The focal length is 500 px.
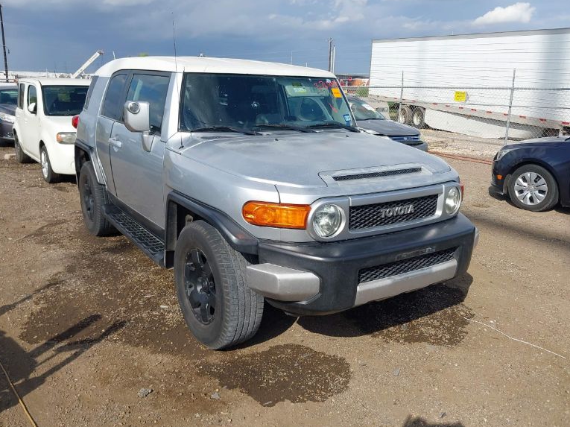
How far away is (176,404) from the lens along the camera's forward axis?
2.97m

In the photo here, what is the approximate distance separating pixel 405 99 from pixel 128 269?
17793 mm

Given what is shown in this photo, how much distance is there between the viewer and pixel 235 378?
3224mm

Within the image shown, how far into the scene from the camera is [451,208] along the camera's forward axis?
351 centimetres

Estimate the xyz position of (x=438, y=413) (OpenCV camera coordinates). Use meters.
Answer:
(0.89, 1.16, 2.93)

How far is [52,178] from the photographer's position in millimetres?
8642

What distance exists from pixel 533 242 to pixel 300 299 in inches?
167

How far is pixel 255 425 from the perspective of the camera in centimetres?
281

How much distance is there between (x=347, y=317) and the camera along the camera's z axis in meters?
4.06

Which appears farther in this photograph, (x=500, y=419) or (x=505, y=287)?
(x=505, y=287)

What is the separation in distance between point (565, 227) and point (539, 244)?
1016mm

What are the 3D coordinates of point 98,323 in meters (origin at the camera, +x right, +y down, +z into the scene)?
(-1.44, 0.85, 3.90)

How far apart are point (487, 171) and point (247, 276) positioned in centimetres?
951

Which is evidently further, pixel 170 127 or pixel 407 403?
pixel 170 127

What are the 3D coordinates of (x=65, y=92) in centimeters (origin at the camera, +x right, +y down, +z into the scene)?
(-391, -217, 898)

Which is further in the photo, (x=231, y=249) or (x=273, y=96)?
(x=273, y=96)

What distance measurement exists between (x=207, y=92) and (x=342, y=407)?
250cm

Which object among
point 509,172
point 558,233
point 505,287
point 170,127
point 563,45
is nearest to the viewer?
point 170,127

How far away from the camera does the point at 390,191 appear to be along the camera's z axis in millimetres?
3139

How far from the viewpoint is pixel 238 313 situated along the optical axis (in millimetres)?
3129

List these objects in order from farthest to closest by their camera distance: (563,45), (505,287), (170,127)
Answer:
(563,45), (505,287), (170,127)

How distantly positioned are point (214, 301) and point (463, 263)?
173cm

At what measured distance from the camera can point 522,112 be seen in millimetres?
16571
